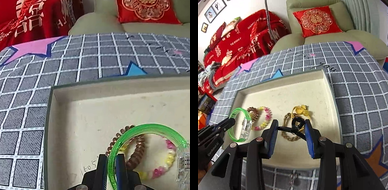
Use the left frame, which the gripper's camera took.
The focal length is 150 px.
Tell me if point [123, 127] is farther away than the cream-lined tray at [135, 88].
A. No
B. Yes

A.

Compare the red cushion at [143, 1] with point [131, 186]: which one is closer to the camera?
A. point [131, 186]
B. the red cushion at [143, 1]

A.

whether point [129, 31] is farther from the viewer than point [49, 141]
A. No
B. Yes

B.

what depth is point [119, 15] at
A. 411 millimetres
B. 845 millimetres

B.

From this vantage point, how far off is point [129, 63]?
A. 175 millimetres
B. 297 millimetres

B.

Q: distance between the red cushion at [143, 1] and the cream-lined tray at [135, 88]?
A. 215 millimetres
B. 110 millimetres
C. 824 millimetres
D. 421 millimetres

C.

